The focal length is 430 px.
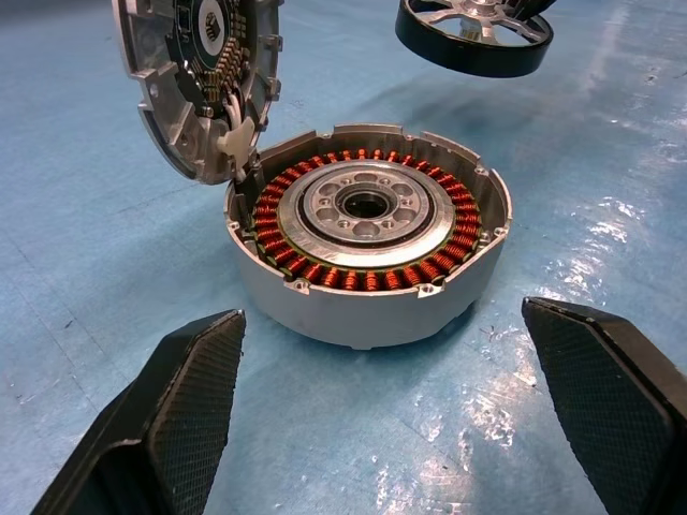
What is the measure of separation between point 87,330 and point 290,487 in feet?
0.271

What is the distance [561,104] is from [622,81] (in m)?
0.072

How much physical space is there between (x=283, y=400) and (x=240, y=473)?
2.2 cm

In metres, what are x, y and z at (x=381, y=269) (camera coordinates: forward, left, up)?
(0.124, -0.012, -0.003)

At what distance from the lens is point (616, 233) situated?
17.5 centimetres

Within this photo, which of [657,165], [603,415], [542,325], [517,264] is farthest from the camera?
[657,165]

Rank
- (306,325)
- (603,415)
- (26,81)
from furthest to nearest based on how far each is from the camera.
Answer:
(26,81), (306,325), (603,415)

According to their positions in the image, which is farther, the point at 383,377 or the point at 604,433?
the point at 383,377

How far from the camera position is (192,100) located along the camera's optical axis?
0.111 m

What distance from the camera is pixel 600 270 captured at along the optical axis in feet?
0.522

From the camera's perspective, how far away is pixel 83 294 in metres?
0.145

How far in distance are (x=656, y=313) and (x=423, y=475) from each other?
104mm

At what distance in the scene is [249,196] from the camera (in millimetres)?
148

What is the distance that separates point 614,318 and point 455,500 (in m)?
0.058

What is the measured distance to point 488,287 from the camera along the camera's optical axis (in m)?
0.152

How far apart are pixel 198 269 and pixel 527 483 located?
0.124m

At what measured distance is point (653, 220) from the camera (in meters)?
0.181

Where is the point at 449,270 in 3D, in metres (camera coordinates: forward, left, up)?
(0.122, -0.031, -0.003)

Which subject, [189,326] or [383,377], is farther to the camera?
[383,377]

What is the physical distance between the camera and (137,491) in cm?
6.1

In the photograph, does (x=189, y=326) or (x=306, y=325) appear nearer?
(x=189, y=326)

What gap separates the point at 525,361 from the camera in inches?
5.12

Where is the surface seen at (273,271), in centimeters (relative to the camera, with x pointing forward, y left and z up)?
(11.1, 1.8, -0.3)
